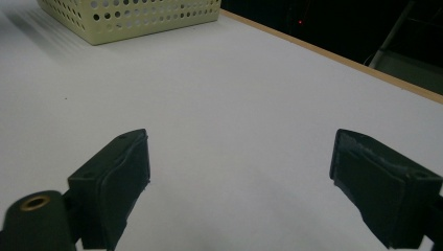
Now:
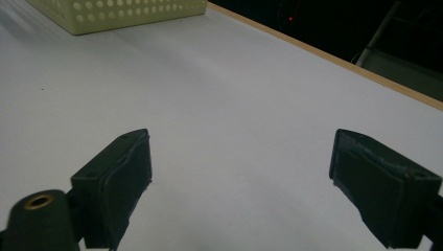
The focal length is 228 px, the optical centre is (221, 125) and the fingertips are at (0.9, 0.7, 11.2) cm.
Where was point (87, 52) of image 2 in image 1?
[105, 61]
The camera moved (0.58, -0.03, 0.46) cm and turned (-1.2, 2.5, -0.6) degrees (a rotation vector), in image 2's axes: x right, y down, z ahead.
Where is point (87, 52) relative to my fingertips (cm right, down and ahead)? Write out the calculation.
Match in image 1: (105, 61)
Lens distortion: small
Without the rotation = (105, 61) rotated by (1.2, -2.5, 0.6) degrees = (92, 53)
Parallax in x = 92 − 87 = 5 px, too small to triangulate
Depth by eye ≈ 28.3 cm
Right of the camera ≈ -16.8 cm
Down from the camera ≈ -9.1 cm
From the fingertips = (right, down, depth) − fingertips = (-16.8, -9.1, 28.3) − (0.9, 0.7, 11.2) = (-17.7, -9.8, 17.1) cm
Between the fingers? no
